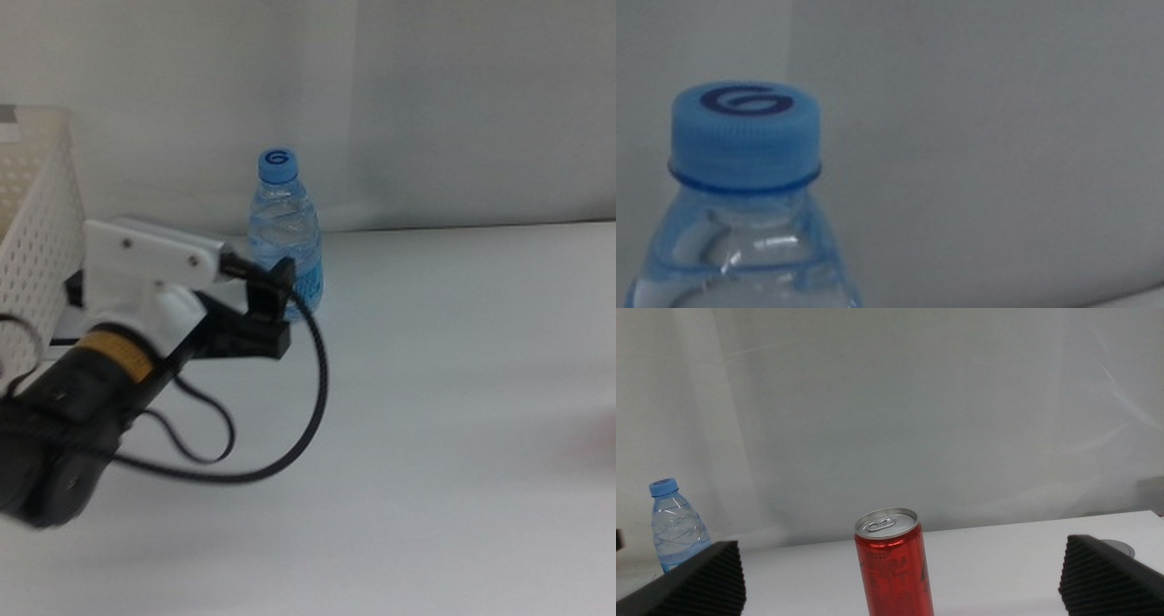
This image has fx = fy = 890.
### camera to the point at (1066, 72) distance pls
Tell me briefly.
Roughly 35.0 cm from the viewpoint.

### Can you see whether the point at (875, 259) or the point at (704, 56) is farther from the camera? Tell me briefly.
The point at (875, 259), I'd say.

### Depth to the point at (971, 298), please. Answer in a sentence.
It's about 38.0 cm away.

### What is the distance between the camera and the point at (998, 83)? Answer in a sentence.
The depth is 33.1 cm.

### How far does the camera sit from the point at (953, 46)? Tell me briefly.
Depth: 31.0 cm.

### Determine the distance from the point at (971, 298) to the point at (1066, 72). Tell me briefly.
Close to 10.2 cm.

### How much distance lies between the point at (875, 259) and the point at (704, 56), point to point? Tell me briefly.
~11.7 cm

